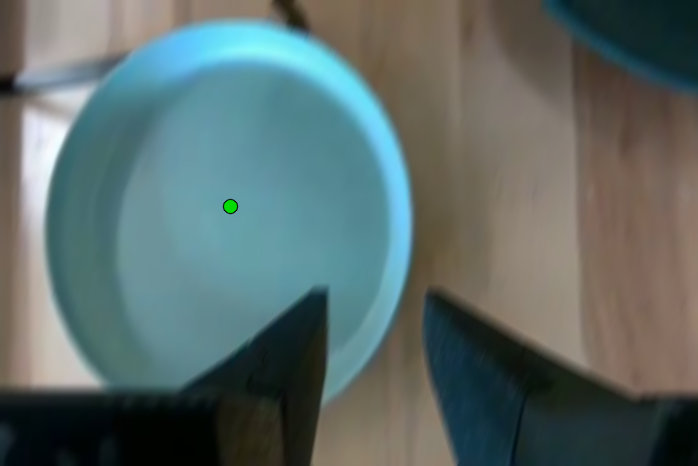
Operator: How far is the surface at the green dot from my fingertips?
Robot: ~125 mm
